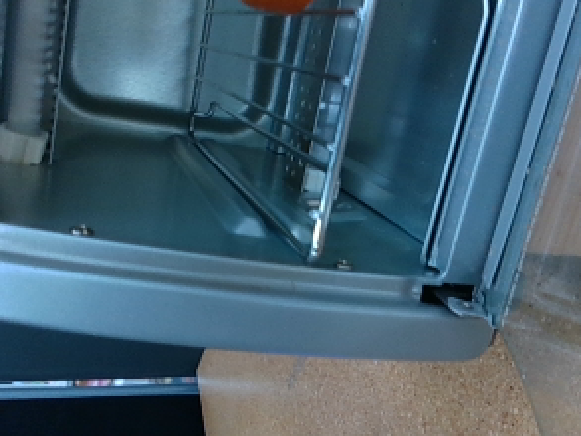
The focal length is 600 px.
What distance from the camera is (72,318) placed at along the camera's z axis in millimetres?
169

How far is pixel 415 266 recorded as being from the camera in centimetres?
20.6

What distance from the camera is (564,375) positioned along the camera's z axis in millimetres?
256

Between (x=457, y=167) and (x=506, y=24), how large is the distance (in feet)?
0.148

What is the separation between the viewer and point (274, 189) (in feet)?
0.906

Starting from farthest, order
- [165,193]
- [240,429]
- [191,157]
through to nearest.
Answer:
[240,429], [191,157], [165,193]

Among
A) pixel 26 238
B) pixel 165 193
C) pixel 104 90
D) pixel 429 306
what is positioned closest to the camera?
pixel 26 238

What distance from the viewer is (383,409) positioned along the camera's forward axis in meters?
0.384

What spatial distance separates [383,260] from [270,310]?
0.159 feet

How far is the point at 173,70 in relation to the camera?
0.384 metres

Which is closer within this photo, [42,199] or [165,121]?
[42,199]

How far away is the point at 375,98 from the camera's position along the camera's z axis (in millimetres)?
277

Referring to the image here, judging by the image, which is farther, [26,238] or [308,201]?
[308,201]

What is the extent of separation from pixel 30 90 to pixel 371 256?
0.148 meters

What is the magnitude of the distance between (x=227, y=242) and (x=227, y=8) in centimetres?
23.2

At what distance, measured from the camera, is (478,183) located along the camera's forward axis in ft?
0.627

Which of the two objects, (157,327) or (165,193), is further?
(165,193)

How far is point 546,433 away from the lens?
262 millimetres

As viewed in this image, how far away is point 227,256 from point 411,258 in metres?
0.071

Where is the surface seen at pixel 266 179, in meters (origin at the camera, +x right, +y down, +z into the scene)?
(-0.012, -0.019, 0.295)

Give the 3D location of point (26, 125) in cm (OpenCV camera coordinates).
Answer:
(-10.4, -3.6, 24.1)

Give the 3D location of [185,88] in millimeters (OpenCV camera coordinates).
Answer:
(-67, -83, 387)
